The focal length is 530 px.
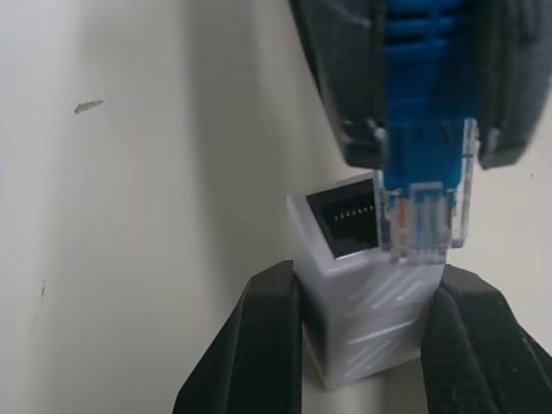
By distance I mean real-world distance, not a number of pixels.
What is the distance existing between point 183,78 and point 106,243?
0.049 m

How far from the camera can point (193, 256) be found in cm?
11.2

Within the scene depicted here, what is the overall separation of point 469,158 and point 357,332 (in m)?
0.036

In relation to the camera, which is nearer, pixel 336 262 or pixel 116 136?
pixel 336 262

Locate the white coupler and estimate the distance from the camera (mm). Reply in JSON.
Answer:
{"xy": [358, 295], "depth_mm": 77}

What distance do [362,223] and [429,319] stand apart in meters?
0.021

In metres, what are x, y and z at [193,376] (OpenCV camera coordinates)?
(-0.011, 0.022, 0.068)

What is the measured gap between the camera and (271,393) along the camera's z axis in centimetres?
6.3

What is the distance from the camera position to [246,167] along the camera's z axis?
0.125 m

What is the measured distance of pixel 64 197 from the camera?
0.397 ft

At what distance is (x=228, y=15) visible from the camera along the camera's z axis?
0.492 ft

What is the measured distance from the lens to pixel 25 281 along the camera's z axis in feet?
0.363

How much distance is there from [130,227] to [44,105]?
0.043m

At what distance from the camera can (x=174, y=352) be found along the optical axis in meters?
0.102

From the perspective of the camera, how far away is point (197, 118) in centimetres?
13.2

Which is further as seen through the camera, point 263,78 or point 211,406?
point 263,78

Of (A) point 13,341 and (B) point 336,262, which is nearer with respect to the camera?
(B) point 336,262

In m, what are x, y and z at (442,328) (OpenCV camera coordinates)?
(0.025, 0.018, 0.075)
